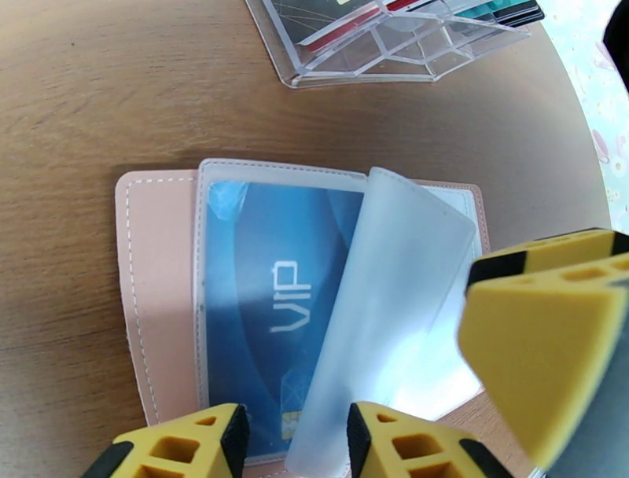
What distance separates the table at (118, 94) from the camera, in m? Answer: 0.09m
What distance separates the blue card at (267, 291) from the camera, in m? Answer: 0.10m
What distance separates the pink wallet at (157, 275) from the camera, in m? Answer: 0.09m
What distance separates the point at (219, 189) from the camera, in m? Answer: 0.10m
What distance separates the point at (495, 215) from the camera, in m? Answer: 0.16m
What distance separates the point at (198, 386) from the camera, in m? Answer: 0.09m
